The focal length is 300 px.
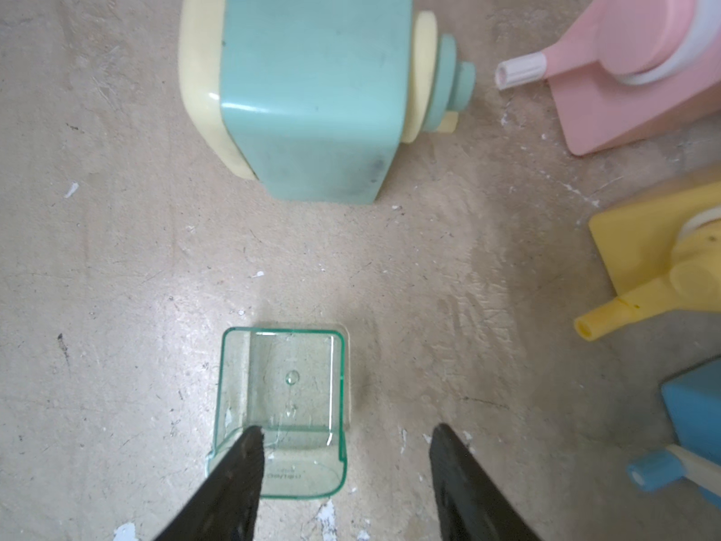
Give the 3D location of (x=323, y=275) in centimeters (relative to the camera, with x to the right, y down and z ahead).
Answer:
(-1.9, 0.2, 15.5)

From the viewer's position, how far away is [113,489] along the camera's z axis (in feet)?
0.47

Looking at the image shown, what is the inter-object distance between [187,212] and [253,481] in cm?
12.2

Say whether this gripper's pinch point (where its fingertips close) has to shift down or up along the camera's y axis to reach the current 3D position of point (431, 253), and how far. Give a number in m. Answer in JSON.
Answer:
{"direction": "up", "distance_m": 0.059}

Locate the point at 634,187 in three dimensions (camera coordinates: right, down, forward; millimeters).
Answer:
(146, -41, 170)

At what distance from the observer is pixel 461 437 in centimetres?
15.7

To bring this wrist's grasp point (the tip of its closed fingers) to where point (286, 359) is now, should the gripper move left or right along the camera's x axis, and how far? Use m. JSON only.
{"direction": "left", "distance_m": 0.033}

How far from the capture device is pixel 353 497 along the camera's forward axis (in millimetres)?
151

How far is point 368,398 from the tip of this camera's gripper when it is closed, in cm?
6.0

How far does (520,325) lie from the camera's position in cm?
16.2

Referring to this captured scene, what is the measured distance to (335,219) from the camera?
15.7 centimetres

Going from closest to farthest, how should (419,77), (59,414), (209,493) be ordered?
(209,493) < (419,77) < (59,414)

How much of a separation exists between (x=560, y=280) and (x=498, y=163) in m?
0.07

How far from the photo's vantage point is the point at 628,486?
0.16 m

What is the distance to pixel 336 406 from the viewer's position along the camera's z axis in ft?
0.50

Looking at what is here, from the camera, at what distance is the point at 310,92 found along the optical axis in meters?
0.08

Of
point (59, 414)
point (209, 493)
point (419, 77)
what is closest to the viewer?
point (209, 493)

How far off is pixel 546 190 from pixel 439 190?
0.188 feet

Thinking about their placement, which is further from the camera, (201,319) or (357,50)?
(201,319)

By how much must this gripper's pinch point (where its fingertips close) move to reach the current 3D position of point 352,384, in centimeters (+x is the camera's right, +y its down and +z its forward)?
(0.0, 0.3, 5.8)

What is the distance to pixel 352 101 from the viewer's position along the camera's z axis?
0.266ft

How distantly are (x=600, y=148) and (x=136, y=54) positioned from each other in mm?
241

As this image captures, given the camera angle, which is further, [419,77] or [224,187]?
[224,187]

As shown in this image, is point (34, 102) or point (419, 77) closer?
point (419, 77)

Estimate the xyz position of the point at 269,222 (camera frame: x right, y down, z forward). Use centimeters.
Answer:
(-4.7, -2.3, 15.4)

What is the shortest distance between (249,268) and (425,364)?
10.0cm

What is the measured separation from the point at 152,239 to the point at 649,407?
26.8cm
